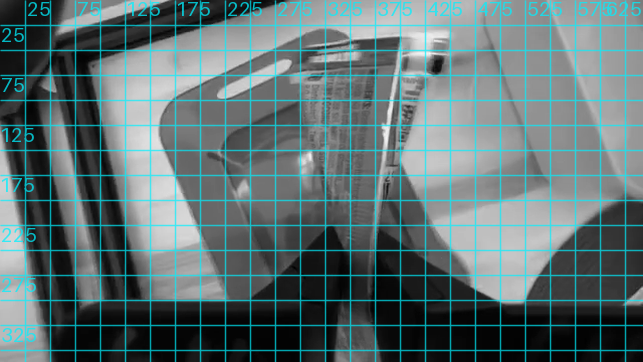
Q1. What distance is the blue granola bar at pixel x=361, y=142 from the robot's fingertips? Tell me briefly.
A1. Measured from the fingertips, the blue granola bar at pixel x=361, y=142 is 42 millimeters away.

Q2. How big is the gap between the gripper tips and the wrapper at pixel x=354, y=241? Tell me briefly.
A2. Right now, the wrapper at pixel x=354, y=241 is 26 millimeters from the gripper tips.

